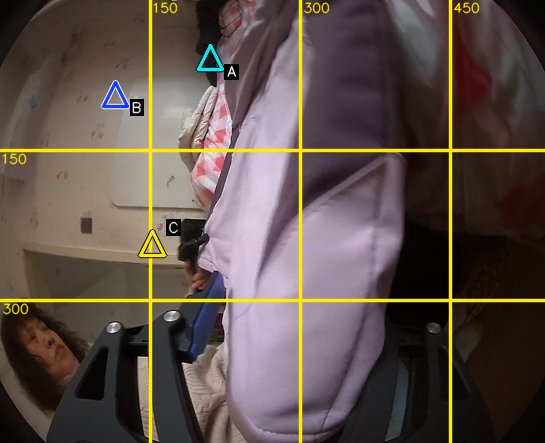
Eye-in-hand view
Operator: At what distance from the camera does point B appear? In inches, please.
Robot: 34.8 inches
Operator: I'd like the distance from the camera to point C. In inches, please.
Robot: 42.4 inches
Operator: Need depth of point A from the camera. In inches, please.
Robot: 34.2 inches
